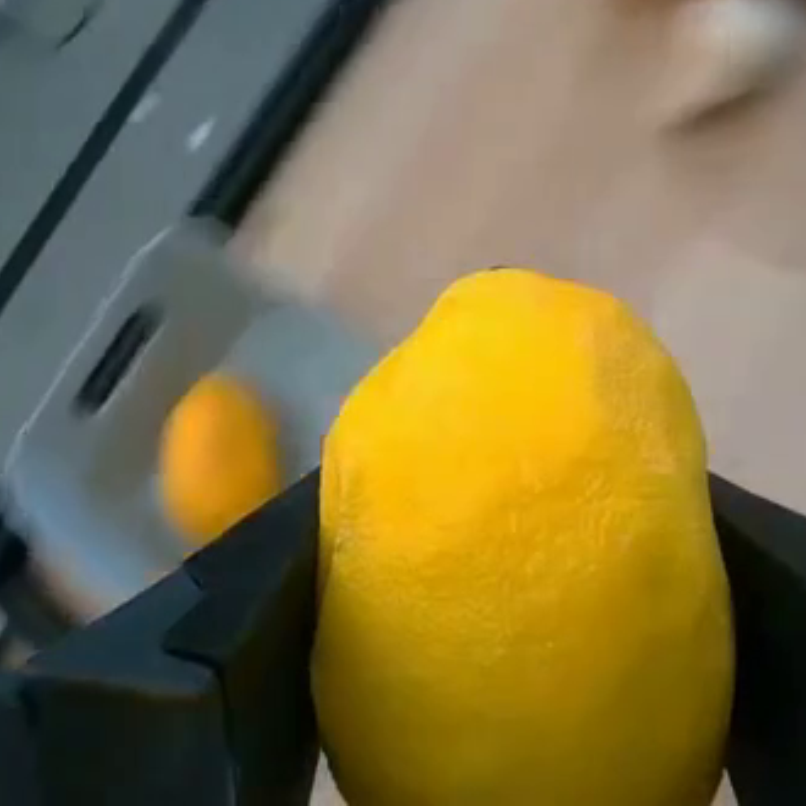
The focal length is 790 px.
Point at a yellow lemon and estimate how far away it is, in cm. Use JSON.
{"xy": [516, 540], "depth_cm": 7.2}
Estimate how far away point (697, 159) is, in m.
0.343
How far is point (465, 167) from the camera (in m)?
0.380
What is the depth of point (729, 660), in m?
0.076
